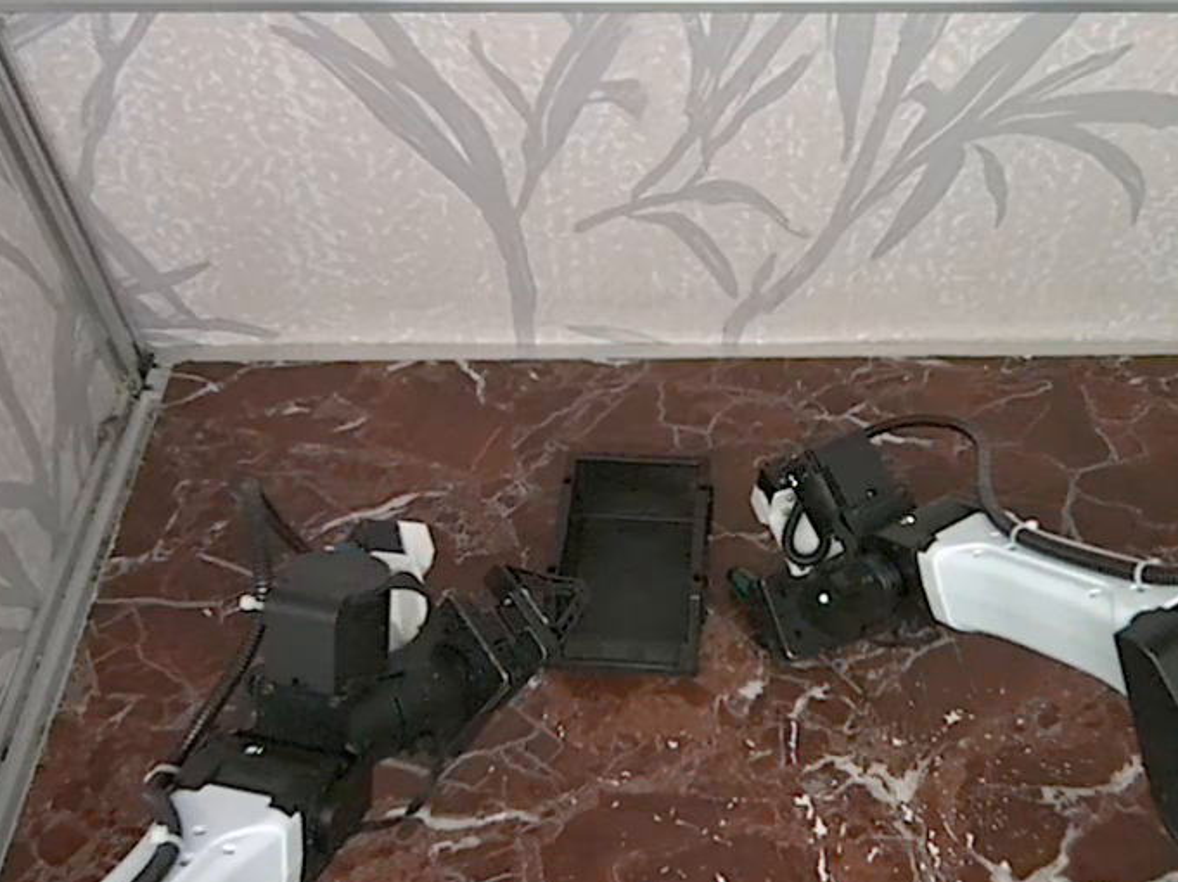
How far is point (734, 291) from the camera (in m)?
1.23
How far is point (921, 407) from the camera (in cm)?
120.8
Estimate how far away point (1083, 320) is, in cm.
126.5
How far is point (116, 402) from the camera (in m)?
1.27
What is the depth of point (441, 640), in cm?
77.5
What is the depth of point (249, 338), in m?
1.27
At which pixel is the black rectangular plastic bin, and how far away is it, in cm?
(576, 614), 80.4 cm
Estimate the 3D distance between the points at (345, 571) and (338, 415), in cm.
53.1
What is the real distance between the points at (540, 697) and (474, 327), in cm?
42.0
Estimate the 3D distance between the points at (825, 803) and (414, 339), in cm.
62.5
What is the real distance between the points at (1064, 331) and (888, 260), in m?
0.21
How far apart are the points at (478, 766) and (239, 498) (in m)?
0.35
